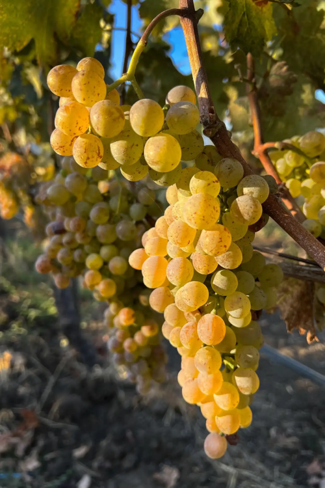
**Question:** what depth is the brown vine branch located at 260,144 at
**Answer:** Around 14.0 in.

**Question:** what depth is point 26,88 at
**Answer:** Around 19.7 in.

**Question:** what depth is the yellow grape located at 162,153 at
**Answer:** Around 8.2 in.

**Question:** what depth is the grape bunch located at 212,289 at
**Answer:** Around 10.1 in.

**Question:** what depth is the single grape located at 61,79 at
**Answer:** Around 8.7 in.

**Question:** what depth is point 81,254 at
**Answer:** Around 14.4 in.

